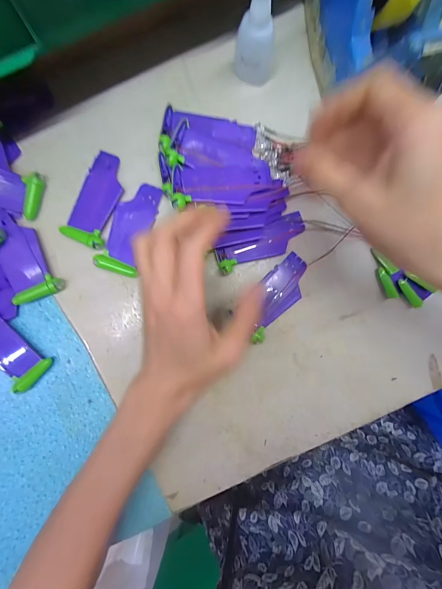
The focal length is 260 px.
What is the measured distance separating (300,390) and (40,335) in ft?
0.853

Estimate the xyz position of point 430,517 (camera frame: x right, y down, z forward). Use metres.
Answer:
(0.231, 0.245, 0.287)

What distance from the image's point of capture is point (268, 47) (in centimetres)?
22.0

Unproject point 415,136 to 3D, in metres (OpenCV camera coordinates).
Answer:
(0.096, -0.078, 0.129)

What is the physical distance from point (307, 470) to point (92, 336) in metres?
0.292

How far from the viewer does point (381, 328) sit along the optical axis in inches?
10.16

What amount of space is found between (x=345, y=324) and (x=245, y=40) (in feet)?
0.878

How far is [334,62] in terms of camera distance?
0.229m

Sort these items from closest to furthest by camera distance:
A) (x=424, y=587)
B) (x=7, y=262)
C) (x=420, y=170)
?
(x=420, y=170) → (x=424, y=587) → (x=7, y=262)

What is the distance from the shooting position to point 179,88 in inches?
9.86

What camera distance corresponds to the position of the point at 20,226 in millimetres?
252

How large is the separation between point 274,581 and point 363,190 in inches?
12.82

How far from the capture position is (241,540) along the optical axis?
0.310 m

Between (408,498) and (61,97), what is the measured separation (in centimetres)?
56.9

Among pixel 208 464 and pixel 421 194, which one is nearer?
pixel 421 194

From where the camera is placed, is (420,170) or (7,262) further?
(7,262)

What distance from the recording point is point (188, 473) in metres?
0.255

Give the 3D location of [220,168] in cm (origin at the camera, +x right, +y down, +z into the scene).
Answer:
(0.0, -11.6, 24.1)

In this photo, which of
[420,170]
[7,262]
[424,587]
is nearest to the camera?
[420,170]

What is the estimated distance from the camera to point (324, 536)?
224mm

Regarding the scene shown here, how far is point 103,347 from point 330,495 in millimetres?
287

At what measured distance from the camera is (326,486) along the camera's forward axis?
0.290m

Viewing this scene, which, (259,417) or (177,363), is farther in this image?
(259,417)
